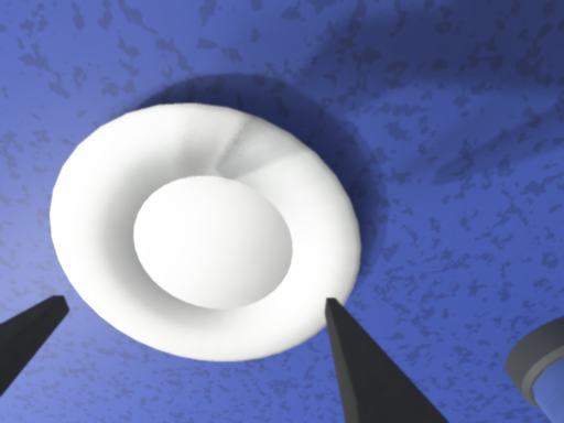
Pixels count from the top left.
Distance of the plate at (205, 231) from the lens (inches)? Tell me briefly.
The z-distance from the camera to the plate at (205, 231) is 6.3 inches.

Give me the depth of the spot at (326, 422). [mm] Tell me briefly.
Relative to the camera, the spot at (326, 422) sits at a depth of 256 millimetres.

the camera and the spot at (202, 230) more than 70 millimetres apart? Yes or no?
yes

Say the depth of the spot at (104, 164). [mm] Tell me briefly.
The camera sees the spot at (104, 164) at a depth of 132 millimetres.

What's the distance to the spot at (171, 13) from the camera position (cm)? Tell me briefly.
Looking through the camera, the spot at (171, 13) is about 11.6 centimetres away.

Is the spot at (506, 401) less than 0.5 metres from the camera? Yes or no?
yes

